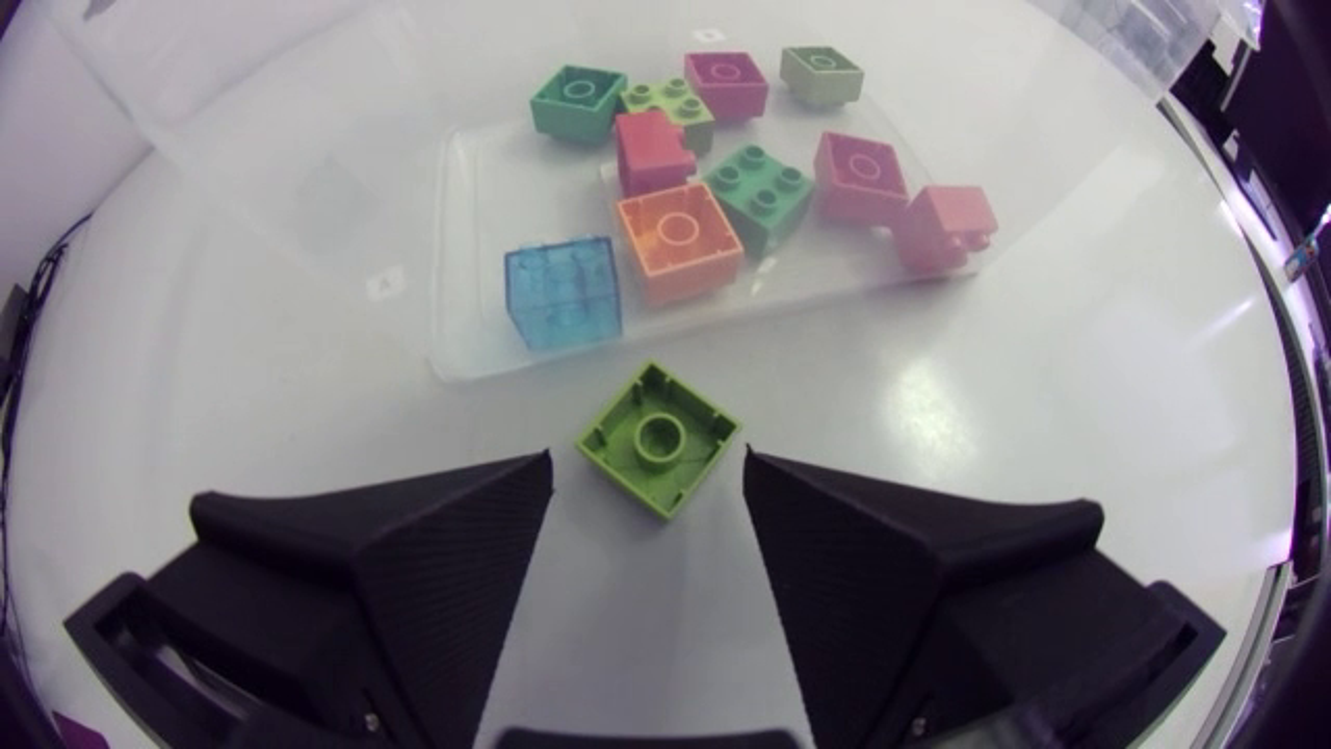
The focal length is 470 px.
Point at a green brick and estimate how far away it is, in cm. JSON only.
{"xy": [658, 435], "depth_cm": 12.5}
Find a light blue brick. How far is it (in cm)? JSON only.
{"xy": [562, 281], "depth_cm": 13.0}
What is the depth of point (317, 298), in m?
0.166
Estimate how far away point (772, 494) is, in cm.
8.9
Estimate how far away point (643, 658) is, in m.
0.111
